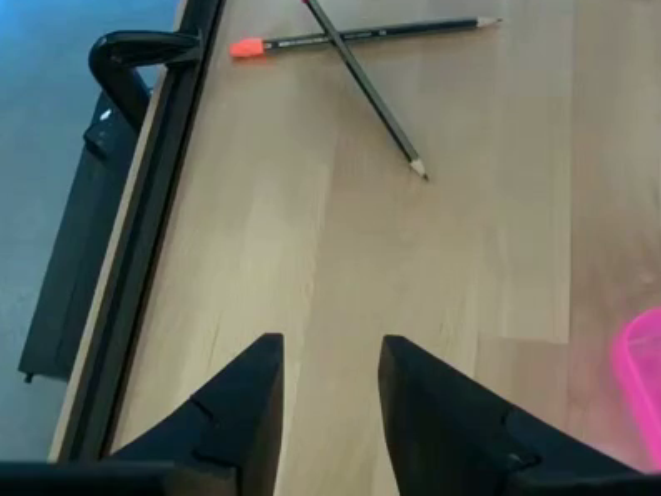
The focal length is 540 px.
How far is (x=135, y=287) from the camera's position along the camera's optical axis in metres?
0.31

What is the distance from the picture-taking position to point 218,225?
0.34m

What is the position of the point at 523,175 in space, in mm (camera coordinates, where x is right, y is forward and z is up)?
(114, 333, 43)

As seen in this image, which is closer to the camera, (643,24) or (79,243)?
(643,24)

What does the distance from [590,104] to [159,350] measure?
0.989 feet

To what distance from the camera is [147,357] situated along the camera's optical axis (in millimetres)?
308

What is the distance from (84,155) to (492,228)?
689mm

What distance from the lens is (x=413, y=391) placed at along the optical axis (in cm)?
8.4

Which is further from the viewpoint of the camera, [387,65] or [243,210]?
[387,65]

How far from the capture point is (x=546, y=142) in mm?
340

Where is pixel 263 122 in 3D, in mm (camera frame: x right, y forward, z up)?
(-45, 361, 84)

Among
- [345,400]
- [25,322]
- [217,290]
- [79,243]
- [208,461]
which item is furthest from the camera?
[25,322]

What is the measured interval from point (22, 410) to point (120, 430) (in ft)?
3.52

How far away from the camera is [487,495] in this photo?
6.2 cm

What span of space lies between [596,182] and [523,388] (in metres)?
0.13

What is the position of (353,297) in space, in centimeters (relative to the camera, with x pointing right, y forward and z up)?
(1.3, 31.3, -2.9)

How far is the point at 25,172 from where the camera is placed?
1.38 metres

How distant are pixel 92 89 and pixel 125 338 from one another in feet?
4.53

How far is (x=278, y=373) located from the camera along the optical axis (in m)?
0.09

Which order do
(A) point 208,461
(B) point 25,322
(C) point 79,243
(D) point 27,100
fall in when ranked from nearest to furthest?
(A) point 208,461 < (C) point 79,243 < (B) point 25,322 < (D) point 27,100

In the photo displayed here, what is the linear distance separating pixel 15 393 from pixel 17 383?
0.02m

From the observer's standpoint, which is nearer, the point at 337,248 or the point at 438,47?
the point at 337,248

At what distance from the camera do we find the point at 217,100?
370 mm
